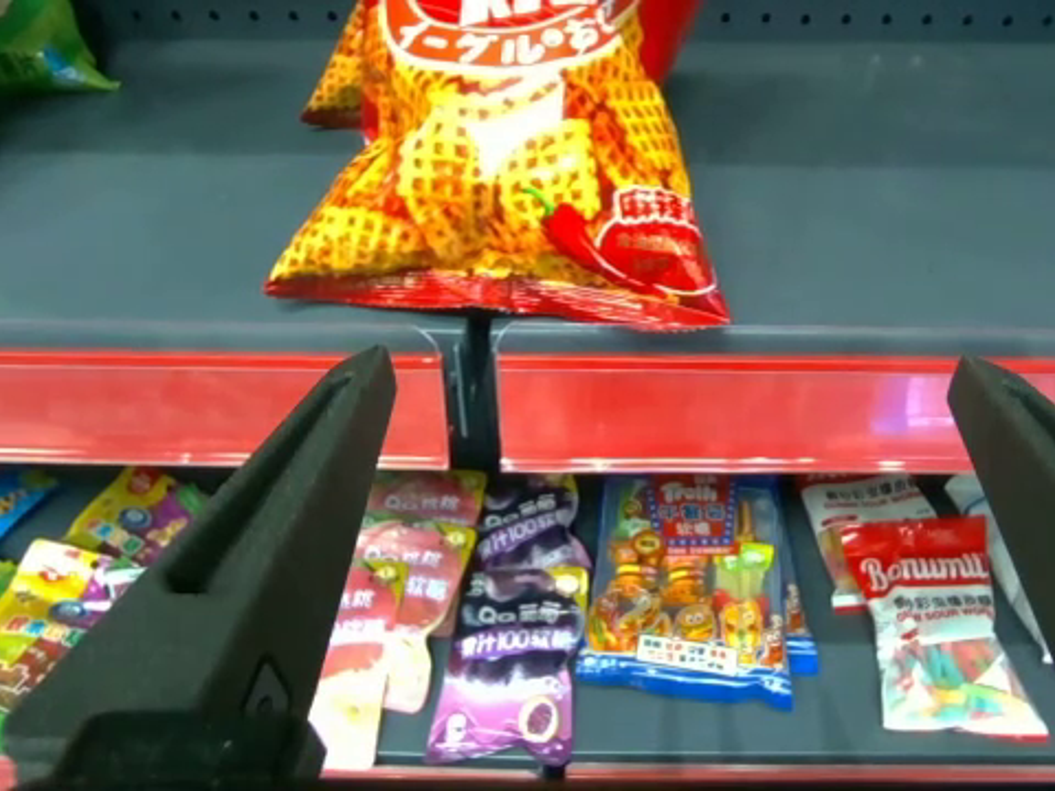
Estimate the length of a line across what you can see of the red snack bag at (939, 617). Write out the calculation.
Actual size ≈ 17.3 cm
Endpoints: (917, 522), (966, 729)
Size in pixels = sqrt((966 - 917)^2 + (729 - 522)^2) = 213 px
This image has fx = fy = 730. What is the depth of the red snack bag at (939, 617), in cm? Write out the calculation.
Distance = focal length * actual size / size in pixels = 730 * 17.3 / 213 = 59.3 cm
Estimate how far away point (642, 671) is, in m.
0.572
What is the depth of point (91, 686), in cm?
6.5
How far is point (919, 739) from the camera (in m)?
0.560
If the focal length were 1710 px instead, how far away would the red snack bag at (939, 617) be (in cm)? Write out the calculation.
Distance = focal length * actual size / size in pixels = 1710 * 17.3 / 213 = 138.9 cm
